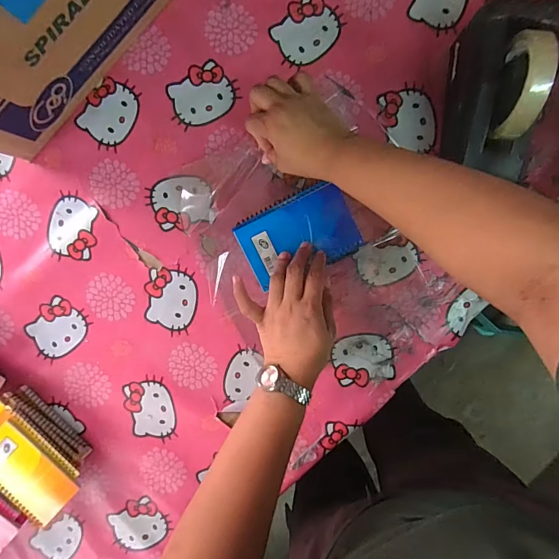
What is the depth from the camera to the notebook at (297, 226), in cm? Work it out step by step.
Edges: (247, 261), (350, 210)
Physical size across the line of sight ≈ 13.5 cm
Size in pixels = √((350 - 247)² + (261 - 210)²) = 115 px
Focal length ≈ 370 px
Depth = focal length × physical size / size in pixels = 370 × 13.5 / 115 = 43.4 cm
